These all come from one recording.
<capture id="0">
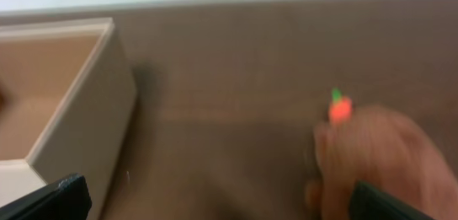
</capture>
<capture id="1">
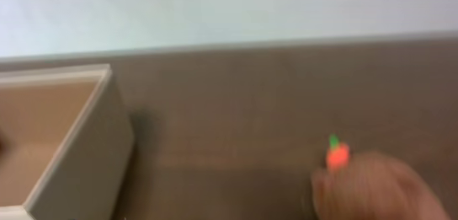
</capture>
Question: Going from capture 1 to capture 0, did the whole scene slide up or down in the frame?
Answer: up

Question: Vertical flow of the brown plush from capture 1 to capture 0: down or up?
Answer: up

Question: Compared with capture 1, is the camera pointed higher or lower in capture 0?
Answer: lower

